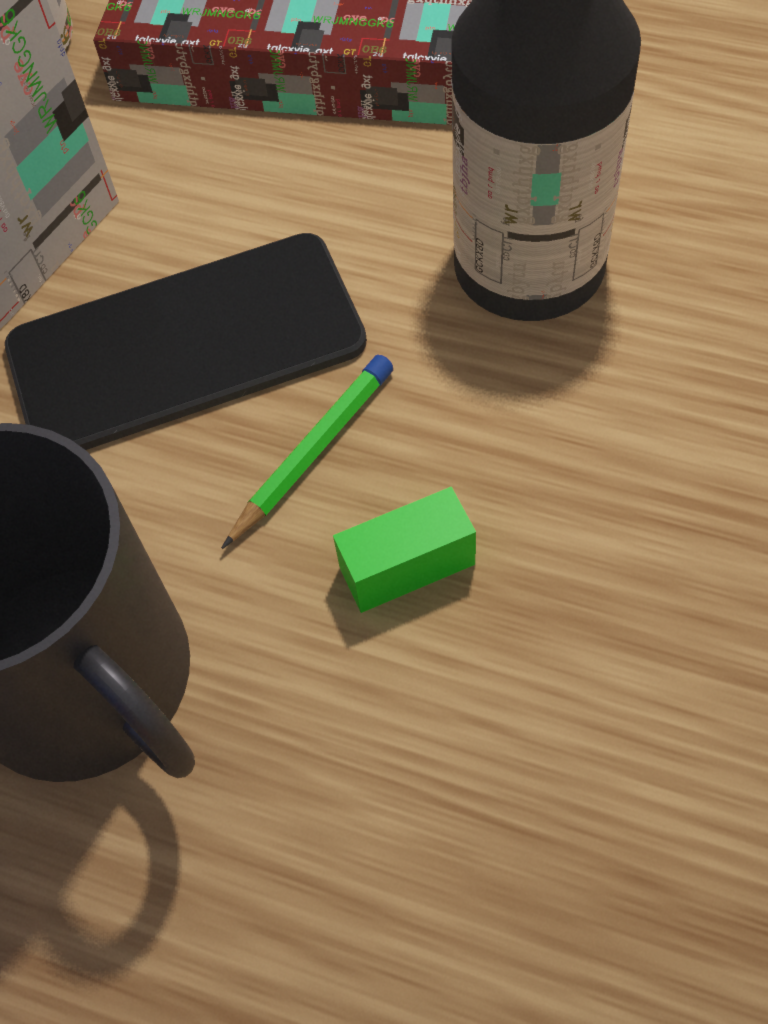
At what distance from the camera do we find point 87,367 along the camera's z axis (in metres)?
0.517

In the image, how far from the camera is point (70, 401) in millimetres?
509

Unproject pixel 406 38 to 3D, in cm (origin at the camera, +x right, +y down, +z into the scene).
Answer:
(1.1, -22.3, 56.1)

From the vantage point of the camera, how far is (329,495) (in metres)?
0.489

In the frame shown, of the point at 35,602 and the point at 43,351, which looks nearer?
the point at 35,602

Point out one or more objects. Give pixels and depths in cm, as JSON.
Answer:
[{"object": "block", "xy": [406, 549], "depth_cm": 44.4}, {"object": "pencil", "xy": [312, 445], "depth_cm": 49.0}]

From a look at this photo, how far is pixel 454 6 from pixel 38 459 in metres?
0.319

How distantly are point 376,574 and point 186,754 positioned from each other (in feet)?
0.337

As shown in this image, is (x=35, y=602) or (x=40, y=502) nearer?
(x=40, y=502)

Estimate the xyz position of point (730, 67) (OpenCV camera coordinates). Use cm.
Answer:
(17.3, -22.1, 59.3)

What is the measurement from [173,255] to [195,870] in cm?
28.3

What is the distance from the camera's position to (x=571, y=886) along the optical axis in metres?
0.409

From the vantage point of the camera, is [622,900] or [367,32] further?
[367,32]

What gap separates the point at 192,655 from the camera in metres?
0.459

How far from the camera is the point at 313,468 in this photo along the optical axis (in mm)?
496

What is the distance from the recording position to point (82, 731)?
400 millimetres

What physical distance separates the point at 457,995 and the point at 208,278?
319 millimetres

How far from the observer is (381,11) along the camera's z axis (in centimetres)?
57.1
